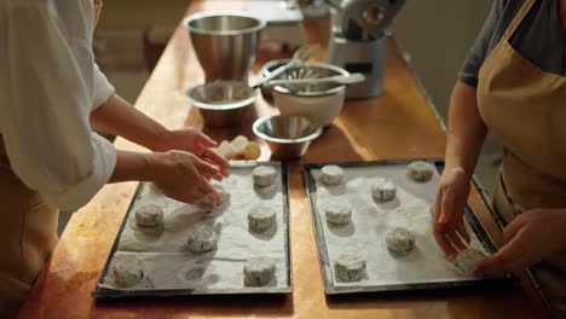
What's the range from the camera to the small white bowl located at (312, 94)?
230 cm
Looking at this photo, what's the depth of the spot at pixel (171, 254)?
183 cm
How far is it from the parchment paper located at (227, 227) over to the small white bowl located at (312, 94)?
51 cm
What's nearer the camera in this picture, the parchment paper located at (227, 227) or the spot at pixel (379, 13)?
The parchment paper located at (227, 227)
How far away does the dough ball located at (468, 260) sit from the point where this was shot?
176 cm
